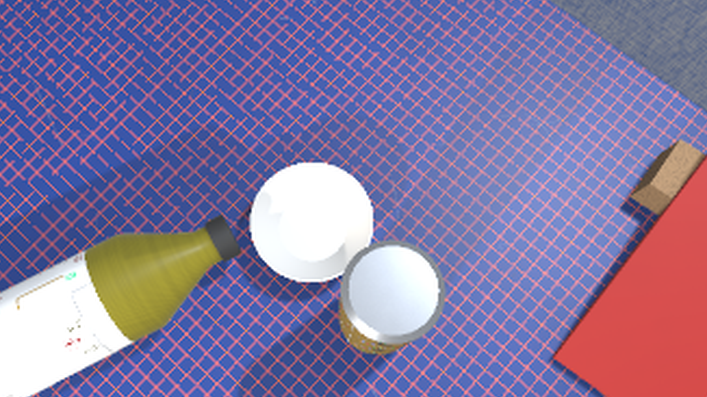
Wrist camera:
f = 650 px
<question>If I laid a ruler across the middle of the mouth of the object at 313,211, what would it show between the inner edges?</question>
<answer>82 mm</answer>
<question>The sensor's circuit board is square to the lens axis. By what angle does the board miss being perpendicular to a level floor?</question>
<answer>74 deg</answer>
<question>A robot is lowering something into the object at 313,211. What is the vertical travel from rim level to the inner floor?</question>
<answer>21 mm</answer>
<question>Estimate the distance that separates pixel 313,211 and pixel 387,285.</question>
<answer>152 mm</answer>
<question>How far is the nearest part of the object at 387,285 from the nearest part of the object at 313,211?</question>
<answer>8 mm</answer>
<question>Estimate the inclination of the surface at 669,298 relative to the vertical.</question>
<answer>77 deg</answer>
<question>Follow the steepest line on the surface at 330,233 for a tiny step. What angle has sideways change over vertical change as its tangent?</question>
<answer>89 deg</answer>
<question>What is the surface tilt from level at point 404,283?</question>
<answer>0 deg</answer>
